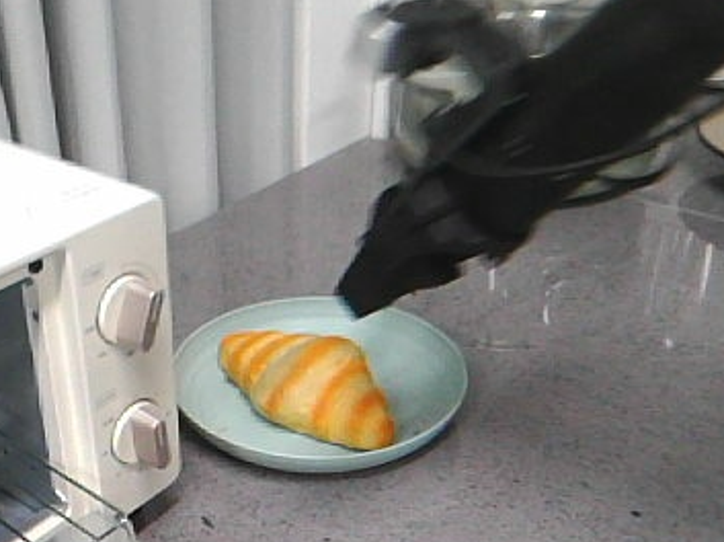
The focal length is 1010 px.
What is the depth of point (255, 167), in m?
1.00
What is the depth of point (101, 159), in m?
0.82
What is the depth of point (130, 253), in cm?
47.3
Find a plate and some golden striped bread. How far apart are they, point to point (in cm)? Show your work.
Plate: pixel (419, 370), depth: about 70.2 cm
Golden striped bread: pixel (310, 384), depth: about 63.5 cm
Offset across the image: about 8.2 cm
Depth offset = 70.2 - 63.5 = 6.7 cm
Straight-line distance = sqrt(offset across the image^2 + depth offset^2) = sqrt(8.2^2 + 6.7^2) = 10.6 cm
